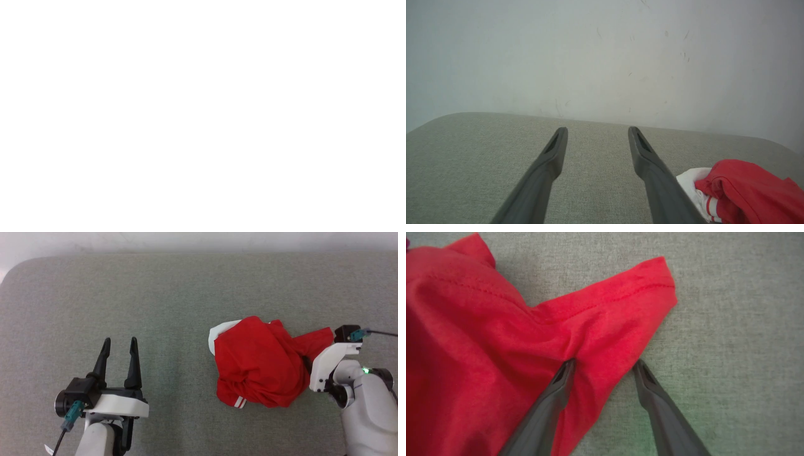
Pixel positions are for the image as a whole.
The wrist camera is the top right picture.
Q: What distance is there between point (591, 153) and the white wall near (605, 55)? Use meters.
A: approximately 0.316 m
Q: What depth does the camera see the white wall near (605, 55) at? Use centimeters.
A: approximately 48.7 cm
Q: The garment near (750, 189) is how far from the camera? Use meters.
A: approximately 0.159 m
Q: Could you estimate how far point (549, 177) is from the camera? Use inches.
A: approximately 3.0 in
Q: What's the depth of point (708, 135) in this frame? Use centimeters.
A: approximately 45.1 cm
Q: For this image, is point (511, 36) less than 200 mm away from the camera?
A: no
